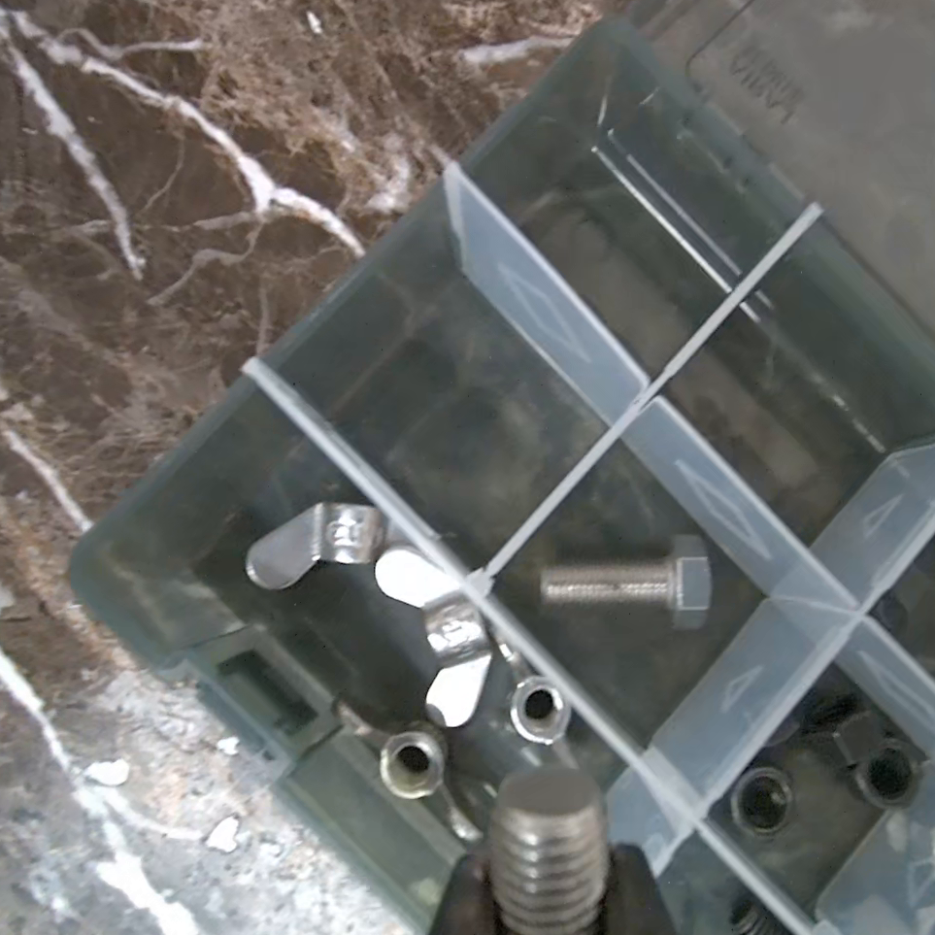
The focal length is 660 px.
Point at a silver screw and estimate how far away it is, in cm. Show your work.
Position in the image: (672, 582)
Edge pixels: (541, 582), (711, 582)
Span in pixels = 711 - 541 = 170 px
True span: about 5.1 cm
Distance from the camera = focal length * true span / span in pixels = 660 * 5.1 / 170 = 19.8 cm
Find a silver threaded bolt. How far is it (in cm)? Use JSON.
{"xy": [549, 873], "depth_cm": 8.2}
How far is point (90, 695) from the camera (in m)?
0.20
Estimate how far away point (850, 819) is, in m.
0.21
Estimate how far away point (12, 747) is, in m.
0.20
